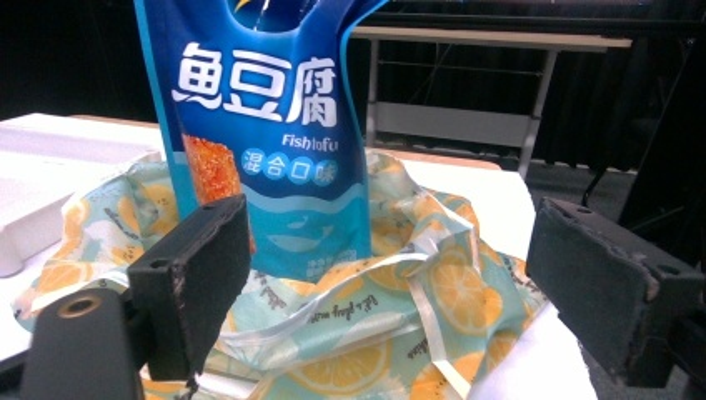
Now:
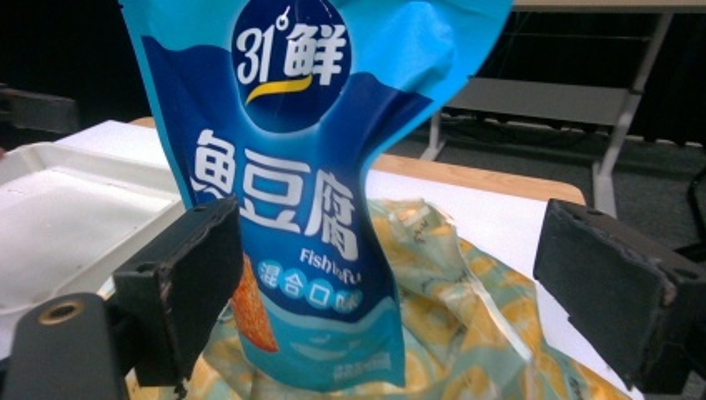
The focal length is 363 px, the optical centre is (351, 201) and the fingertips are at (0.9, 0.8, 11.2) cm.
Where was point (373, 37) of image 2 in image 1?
out of view
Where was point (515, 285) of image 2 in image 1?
[456, 200]
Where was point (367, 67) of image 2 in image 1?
out of view
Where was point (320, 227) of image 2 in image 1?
[300, 112]
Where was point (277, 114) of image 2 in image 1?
[264, 16]
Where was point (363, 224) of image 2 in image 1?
[341, 92]
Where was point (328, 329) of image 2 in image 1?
[306, 208]
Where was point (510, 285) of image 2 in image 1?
[451, 201]
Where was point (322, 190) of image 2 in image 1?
[303, 79]
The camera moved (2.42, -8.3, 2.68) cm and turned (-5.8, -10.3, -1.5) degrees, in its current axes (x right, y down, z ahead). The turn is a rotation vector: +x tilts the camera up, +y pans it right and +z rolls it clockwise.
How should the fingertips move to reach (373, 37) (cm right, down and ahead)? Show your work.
In image 1: out of view, so can't triangulate
Depth by eye: about 13.7 cm
Right of the camera = (x - centre x) * depth / focal length = (373 - 351) * 13.7 / 363 = 0.8 cm
Down from the camera = (y - centre y) * depth / focal length = (37 - 201) * 13.7 / 363 = -6.2 cm
From the fingertips = (right, down, depth) - fingertips = (0.8, -6.2, 13.7) - (0.9, 0.8, 11.2) = (-0.1, -7.0, 2.5) cm
Between the fingers? no
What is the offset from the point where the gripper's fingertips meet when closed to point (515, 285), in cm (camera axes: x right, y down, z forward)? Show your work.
In image 1: (456, 200)
Lens distortion: small
Corrected for the turn = (456, 200) rotated by (5.8, 10.3, 1.5) degrees = (533, 165)
Shift in y = 165 - 285 = -120 px
Pixels from centre = 165 - 201 = -36 px
Depth = (focal length * move down - pixels from centre * move ahead) / shift = (363 * (-8.3) - (-36) * 2.68) / (-120) = (-3012.9 - (-96.48)) / (-120) = -2916.42 / (-120) = 24.3 cm
Right of the camera = (x - centre x) * depth / focal length = (515 - 351) * 24.3 / 363 = 11.0 cm
Down from the camera = (y - centre y) * depth / focal length = (285 - 201) * 24.3 / 363 = 5.6 cm
From the fingertips = (right, down, depth) - fingertips = (11.0, 5.6, 24.3) - (0.9, 0.8, 11.2) = (10.1, 4.8, 13.1) cm
Between the fingers? no
